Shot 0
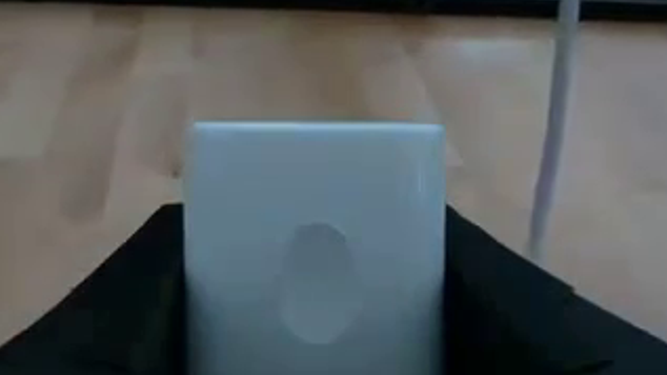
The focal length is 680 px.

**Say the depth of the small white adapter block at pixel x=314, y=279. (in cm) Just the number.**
8.4

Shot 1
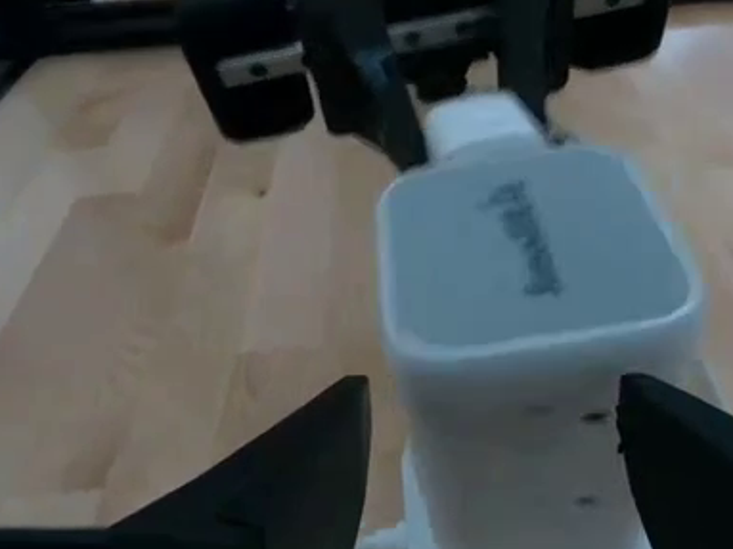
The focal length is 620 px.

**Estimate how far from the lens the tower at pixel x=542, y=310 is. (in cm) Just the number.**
11.0

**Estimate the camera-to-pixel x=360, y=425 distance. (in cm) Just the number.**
9.3

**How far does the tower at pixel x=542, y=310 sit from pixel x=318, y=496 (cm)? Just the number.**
5.5

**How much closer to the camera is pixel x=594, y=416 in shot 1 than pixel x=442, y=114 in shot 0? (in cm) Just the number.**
38.7

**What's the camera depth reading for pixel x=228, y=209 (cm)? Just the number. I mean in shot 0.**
8.4

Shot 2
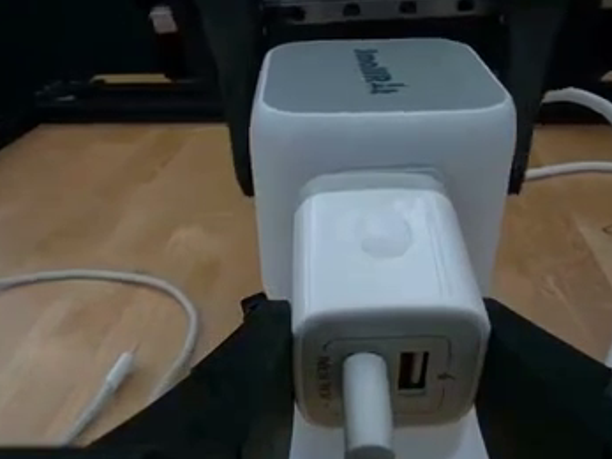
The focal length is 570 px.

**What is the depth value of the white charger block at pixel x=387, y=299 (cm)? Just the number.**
8.9

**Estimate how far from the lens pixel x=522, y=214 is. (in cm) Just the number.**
37.3

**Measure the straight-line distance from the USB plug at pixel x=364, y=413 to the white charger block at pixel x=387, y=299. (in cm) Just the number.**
1.8

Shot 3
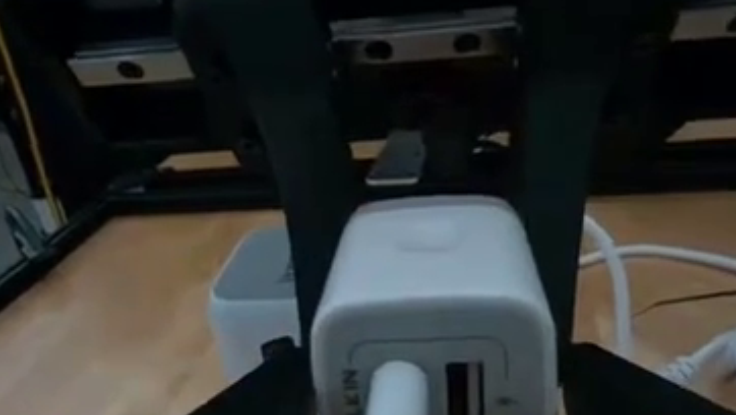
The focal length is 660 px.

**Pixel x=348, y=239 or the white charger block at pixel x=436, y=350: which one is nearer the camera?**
white charger block at pixel x=436, y=350

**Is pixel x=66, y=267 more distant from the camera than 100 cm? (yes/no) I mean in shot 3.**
No.

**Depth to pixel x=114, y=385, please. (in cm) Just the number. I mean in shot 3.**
42.7

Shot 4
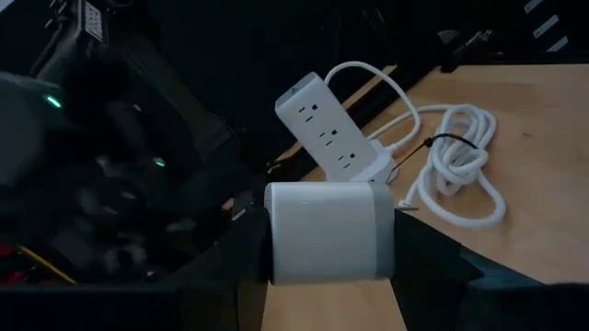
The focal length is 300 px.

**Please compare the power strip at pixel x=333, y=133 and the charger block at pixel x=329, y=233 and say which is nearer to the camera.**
charger block

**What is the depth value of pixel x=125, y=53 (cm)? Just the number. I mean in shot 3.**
15.7

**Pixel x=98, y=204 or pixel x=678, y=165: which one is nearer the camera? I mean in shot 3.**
pixel x=678, y=165

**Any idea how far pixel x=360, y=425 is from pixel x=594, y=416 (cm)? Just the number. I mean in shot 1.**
4.9

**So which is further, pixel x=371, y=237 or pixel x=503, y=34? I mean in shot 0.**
pixel x=503, y=34

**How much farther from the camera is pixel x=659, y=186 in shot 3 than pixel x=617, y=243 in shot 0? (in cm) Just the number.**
16.8

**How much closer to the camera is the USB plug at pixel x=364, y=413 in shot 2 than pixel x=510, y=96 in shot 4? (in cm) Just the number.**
23.7

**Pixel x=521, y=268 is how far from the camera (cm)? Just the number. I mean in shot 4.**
18.9

